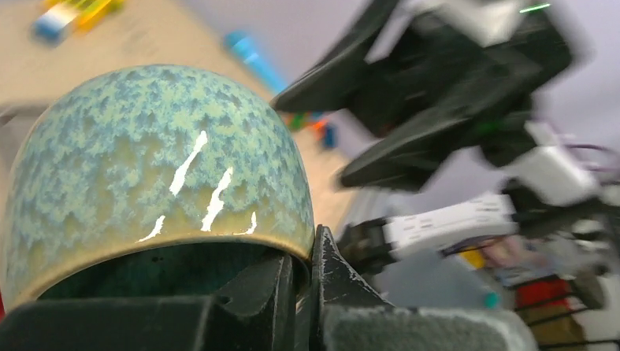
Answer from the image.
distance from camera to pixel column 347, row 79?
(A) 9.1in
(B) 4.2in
(A) 9.1in

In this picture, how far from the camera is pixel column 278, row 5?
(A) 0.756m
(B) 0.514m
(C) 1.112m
(A) 0.756m

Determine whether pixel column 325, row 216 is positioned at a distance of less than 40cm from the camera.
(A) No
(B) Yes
(A) No

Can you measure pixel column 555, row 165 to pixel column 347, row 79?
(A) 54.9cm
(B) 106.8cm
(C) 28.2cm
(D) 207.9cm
(C) 28.2cm

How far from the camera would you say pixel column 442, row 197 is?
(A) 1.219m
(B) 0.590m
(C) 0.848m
(C) 0.848m

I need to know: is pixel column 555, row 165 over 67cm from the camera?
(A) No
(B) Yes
(A) No

